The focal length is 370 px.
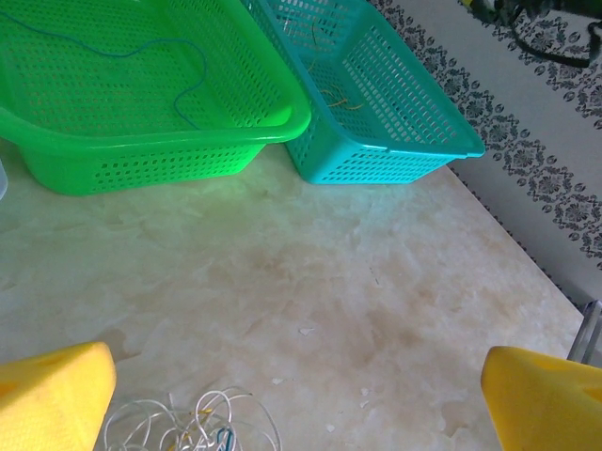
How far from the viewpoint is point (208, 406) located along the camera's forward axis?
0.843ft

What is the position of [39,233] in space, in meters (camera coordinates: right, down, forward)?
(-0.190, 0.004, 0.272)

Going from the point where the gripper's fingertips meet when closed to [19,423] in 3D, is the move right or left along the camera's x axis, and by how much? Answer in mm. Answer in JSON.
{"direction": "left", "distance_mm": 50}

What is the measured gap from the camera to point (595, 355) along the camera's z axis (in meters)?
0.504

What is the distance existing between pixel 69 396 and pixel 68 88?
1.206ft

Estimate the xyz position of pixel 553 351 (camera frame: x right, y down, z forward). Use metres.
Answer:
(0.332, 0.158, 0.469)

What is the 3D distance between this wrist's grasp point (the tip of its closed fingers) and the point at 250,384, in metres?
0.205

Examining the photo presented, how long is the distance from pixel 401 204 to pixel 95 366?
1.523ft

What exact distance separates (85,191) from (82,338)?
115 mm

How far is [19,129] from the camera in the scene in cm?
20.5

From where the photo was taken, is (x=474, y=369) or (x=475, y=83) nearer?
(x=474, y=369)

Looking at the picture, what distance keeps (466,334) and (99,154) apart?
40.1cm

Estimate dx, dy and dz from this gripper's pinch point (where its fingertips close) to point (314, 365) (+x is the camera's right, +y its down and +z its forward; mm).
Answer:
(16, 81, 216)

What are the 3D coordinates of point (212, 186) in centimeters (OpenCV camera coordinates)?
(-8.3, -4.2, 37.3)

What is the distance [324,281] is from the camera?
368 millimetres

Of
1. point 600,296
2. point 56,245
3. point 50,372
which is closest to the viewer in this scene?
point 50,372

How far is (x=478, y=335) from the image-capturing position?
42.2cm

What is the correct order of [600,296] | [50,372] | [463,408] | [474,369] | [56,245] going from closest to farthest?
[50,372] < [56,245] < [463,408] < [474,369] < [600,296]

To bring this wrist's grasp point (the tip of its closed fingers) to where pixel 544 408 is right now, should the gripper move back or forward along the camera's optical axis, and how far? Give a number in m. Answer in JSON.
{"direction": "back", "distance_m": 0.020}

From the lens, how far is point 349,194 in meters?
0.467

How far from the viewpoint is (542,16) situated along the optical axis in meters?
0.551

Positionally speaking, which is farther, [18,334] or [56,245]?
[56,245]

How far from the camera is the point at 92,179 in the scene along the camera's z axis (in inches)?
10.86

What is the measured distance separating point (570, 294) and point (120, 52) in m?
0.765

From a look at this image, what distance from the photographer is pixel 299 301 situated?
0.341 metres

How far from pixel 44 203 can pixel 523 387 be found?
325 millimetres

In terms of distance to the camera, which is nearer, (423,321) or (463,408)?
(463,408)
